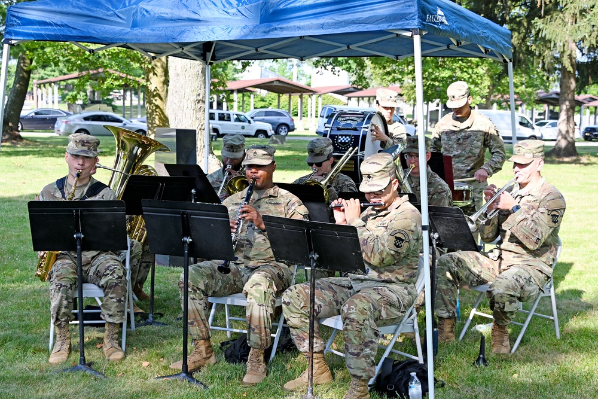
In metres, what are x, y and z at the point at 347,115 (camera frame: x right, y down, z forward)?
(0.73, -1.26, 9.90)

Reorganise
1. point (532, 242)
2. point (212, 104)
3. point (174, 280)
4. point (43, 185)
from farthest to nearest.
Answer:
point (212, 104) > point (43, 185) > point (174, 280) > point (532, 242)

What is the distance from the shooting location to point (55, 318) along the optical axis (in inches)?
207

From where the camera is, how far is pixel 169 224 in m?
4.73

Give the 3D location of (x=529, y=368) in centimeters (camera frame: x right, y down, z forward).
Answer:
(178, 131, 513)

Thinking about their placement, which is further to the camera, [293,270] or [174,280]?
[174,280]

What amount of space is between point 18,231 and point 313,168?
530 centimetres

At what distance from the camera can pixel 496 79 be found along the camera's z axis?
903 inches

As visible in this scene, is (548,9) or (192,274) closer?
(192,274)

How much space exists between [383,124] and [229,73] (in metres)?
64.4

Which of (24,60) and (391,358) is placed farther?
(24,60)

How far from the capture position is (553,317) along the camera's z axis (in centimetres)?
592

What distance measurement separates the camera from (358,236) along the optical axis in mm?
4426

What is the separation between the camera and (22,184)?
15102 millimetres

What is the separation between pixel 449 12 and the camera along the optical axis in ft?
16.2

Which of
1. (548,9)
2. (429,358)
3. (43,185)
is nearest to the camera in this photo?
(429,358)

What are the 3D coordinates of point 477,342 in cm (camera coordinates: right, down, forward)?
(155, 124, 575)

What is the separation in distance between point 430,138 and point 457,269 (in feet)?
8.05

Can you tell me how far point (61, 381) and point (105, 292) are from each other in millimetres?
769

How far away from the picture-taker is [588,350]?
5512 millimetres

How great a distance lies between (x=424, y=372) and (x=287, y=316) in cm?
104

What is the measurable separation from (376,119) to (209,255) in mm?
3761

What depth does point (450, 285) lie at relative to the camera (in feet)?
18.5
